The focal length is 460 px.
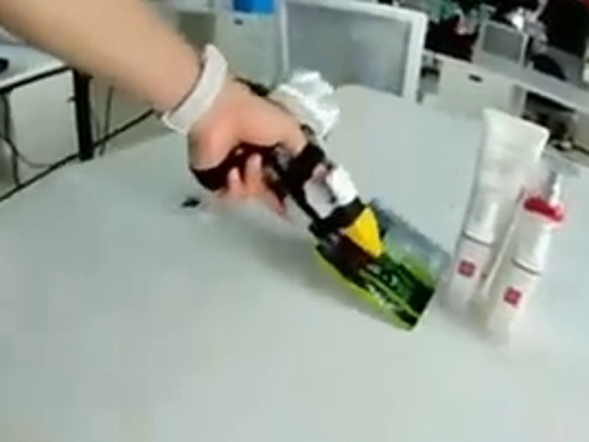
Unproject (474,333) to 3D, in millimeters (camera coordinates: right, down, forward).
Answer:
(169, 100, 398)

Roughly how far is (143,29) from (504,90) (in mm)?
2305

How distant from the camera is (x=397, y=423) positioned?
0.302 metres

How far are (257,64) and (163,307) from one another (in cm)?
272.9

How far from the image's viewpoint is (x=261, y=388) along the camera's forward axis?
31.5 cm

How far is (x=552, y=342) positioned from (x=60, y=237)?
20.42 inches

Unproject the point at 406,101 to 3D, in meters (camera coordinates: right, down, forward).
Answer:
(0.292, -0.306, 1.144)

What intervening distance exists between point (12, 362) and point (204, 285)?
18.2 cm

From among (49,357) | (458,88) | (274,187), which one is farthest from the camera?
(458,88)

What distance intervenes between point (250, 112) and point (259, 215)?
0.578ft

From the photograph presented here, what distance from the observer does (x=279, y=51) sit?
135.5 centimetres

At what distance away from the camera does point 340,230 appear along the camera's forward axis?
0.422 metres

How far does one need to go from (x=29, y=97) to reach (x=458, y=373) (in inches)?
82.51

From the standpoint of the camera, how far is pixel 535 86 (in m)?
2.216

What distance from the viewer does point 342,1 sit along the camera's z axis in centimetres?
116.5

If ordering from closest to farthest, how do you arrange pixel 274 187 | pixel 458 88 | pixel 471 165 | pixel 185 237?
pixel 274 187
pixel 185 237
pixel 471 165
pixel 458 88

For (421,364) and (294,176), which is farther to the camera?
(294,176)

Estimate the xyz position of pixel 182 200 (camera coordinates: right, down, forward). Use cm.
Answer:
(-13.2, -2.5, 53.9)

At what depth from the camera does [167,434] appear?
267 mm

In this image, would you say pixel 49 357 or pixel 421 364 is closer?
pixel 49 357

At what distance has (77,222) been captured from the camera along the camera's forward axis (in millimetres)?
473

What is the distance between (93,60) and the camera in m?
0.286

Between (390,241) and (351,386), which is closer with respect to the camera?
(351,386)
